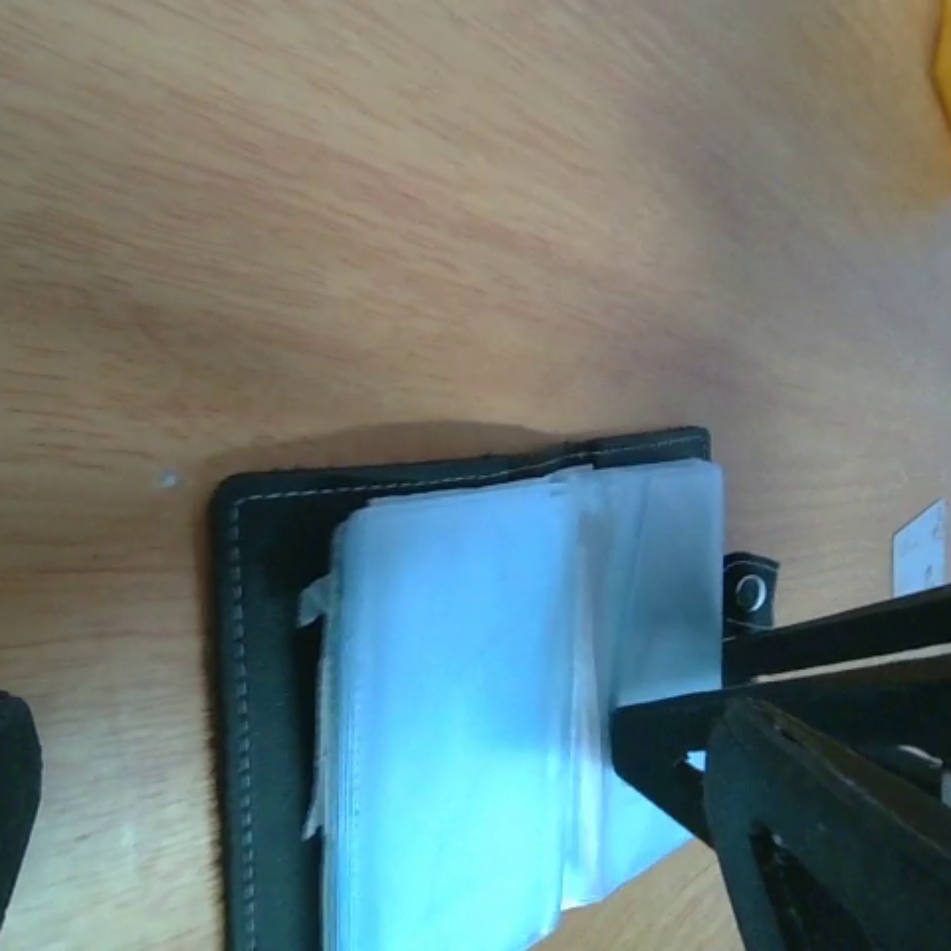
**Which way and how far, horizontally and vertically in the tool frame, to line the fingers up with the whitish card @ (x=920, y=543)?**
Right 26.5 cm, down 12.3 cm.

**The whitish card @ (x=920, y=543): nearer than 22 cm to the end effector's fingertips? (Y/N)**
N.

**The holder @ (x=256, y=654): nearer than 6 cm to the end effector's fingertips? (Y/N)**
Y.

